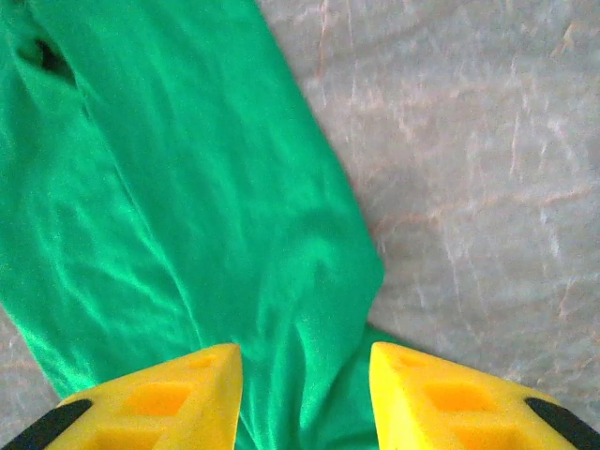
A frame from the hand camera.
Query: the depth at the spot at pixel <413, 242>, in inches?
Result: I'd estimate 7.0 inches.
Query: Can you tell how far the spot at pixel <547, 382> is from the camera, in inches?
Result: 6.7 inches or so.
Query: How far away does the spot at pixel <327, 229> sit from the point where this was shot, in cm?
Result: The depth is 18.2 centimetres.
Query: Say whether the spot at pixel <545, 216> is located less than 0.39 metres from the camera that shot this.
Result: Yep.
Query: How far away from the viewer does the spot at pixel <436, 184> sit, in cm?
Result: Close to 17.3 centimetres.
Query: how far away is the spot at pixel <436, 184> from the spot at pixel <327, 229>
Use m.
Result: About 0.056 metres apart.
